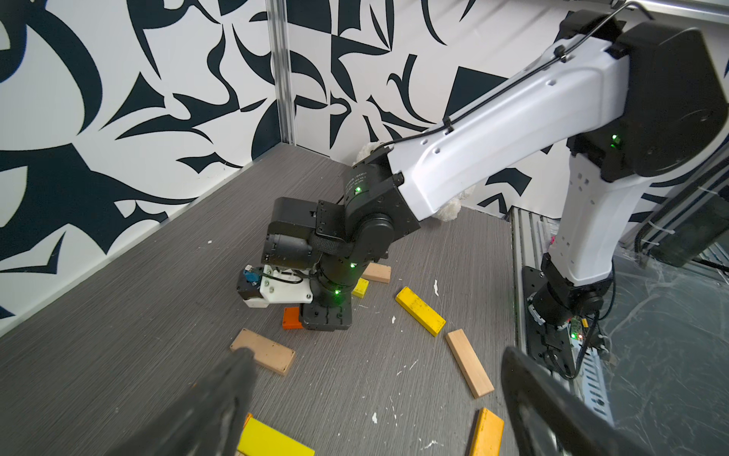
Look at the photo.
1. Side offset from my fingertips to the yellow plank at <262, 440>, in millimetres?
130 millimetres to the left or so.
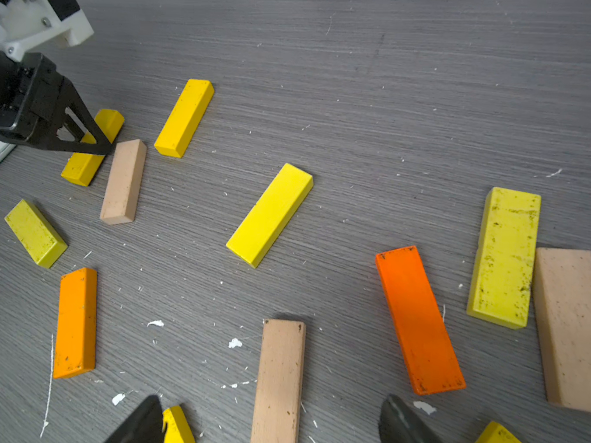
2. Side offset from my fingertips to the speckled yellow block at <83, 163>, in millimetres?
223 millimetres to the left or so.
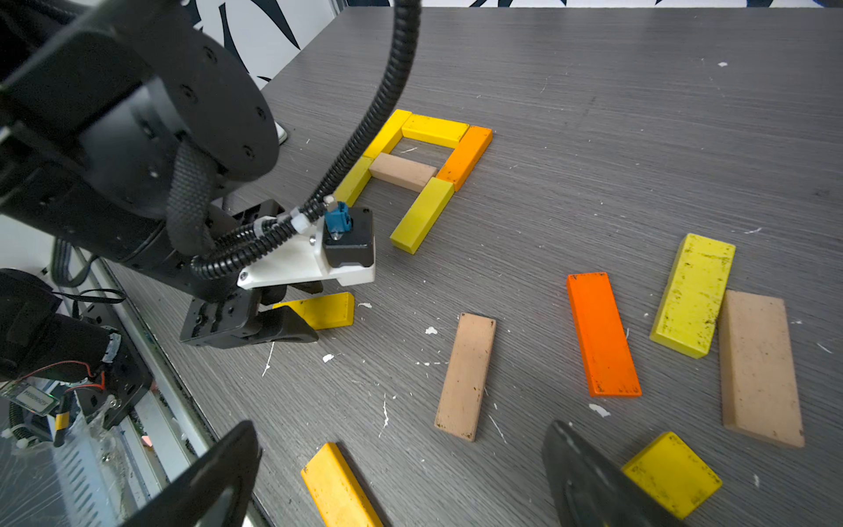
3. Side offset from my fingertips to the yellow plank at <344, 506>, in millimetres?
47 millimetres to the left or so.
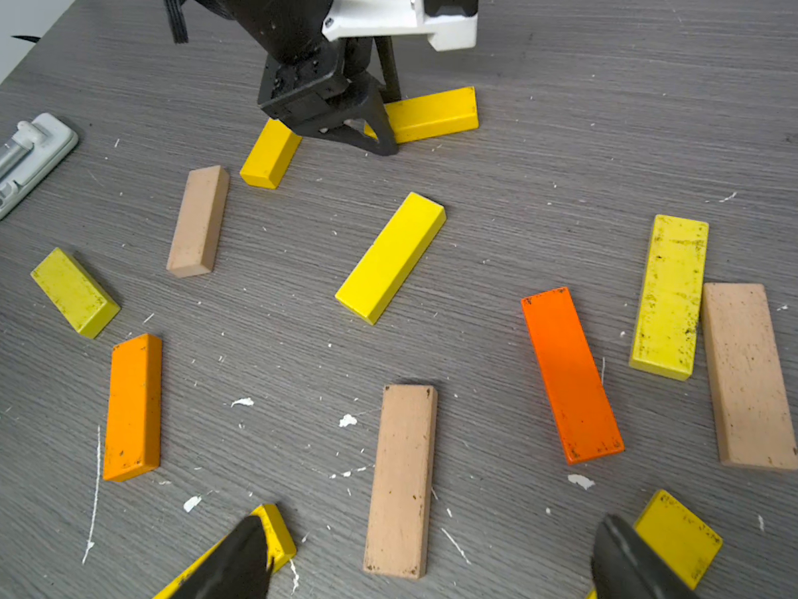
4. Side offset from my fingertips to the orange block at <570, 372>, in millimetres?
68 millimetres to the right or so.
